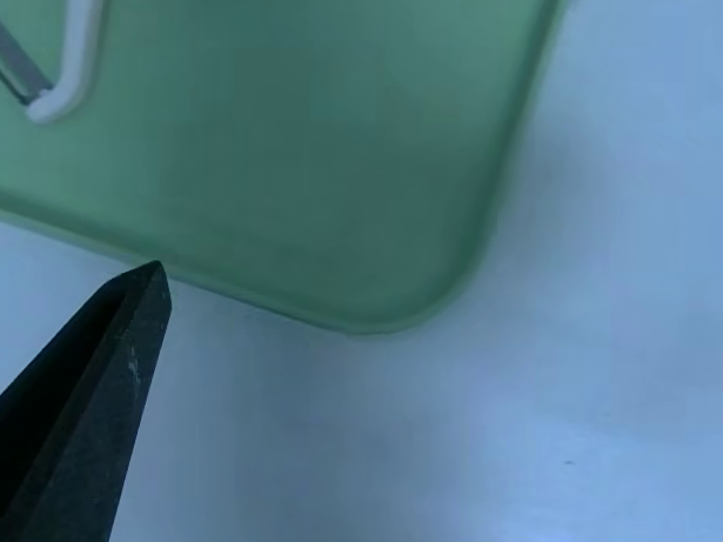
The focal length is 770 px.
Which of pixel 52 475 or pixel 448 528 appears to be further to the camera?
pixel 448 528

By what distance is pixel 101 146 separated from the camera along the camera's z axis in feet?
0.777

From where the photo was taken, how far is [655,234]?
0.743ft

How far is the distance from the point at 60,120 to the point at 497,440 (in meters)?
0.165

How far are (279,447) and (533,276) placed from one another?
0.309 feet

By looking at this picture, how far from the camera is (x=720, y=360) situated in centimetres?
22.5

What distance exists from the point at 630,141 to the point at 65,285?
17.8cm

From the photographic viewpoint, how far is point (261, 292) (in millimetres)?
233

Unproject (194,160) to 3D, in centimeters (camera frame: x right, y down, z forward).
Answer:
(-5.0, -3.3, 23.5)

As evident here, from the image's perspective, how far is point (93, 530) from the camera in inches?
3.51

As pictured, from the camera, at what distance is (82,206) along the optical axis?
0.237 meters

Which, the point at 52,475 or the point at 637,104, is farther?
the point at 637,104

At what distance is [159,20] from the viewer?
9.25 inches

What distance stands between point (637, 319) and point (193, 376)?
0.137 m

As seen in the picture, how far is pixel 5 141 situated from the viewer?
0.784 ft

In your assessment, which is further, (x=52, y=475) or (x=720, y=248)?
(x=720, y=248)

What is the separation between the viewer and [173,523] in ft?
0.785

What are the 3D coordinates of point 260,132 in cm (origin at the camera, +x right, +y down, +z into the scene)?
(-3.0, -4.1, 23.3)

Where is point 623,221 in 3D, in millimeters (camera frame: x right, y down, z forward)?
(79, -15, 227)

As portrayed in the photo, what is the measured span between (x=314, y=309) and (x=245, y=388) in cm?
3.3

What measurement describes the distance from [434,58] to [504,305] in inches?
3.00
